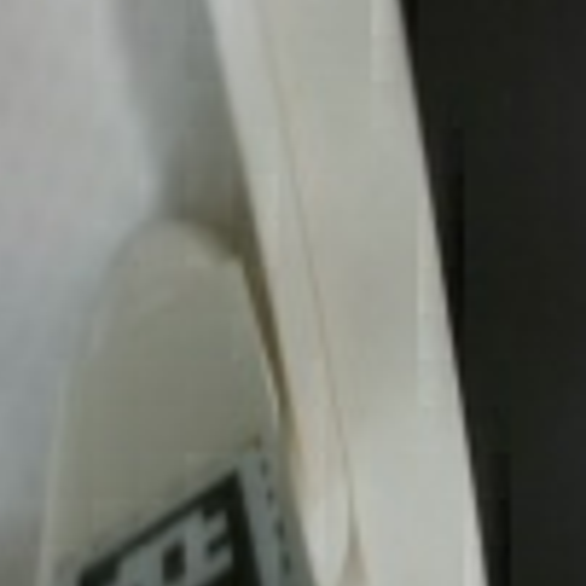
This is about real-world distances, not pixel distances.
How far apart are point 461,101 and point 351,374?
44 millimetres

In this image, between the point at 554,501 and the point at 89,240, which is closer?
the point at 89,240

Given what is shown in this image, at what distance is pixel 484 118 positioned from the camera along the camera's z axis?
0.182 meters

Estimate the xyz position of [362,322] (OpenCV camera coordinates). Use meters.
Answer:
(0.012, 0.003, 0.155)

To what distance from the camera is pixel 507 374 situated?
192 millimetres

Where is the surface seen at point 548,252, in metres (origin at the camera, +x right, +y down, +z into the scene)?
(0.051, -0.005, 0.189)

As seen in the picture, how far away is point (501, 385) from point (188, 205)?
0.069 m

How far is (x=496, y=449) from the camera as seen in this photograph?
7.66 inches

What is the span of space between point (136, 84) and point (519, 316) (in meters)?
0.082

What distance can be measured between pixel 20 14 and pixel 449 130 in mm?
82

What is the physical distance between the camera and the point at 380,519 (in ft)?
0.530

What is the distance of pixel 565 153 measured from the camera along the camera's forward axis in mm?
186

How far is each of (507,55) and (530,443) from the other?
0.154ft

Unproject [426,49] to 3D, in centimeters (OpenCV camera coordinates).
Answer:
(2.5, -2.6, 17.7)

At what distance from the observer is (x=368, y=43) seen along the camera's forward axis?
0.147 metres

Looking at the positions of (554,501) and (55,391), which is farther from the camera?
(554,501)

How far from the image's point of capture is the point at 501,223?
0.186 meters

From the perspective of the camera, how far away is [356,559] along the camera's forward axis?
0.532 ft

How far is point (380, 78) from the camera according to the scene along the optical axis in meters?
0.148

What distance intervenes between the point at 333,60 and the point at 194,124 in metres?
0.034
